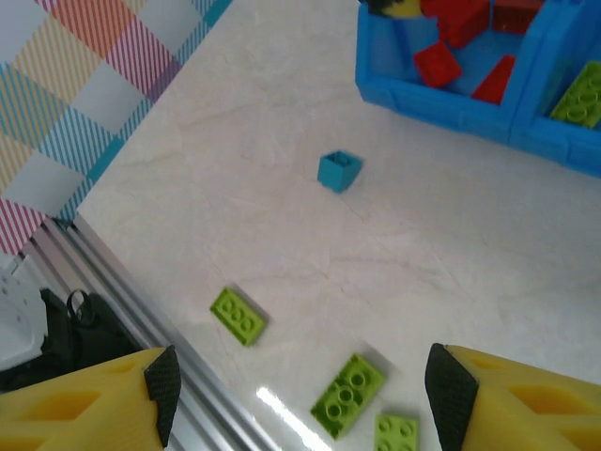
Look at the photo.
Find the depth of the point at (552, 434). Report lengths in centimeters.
5.4 centimeters
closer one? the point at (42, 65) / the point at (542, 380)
the point at (542, 380)
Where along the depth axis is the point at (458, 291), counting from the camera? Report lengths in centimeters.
31.3 centimeters
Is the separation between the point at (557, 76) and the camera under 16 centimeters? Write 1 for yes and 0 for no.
0
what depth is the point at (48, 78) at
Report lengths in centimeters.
52.9 centimeters
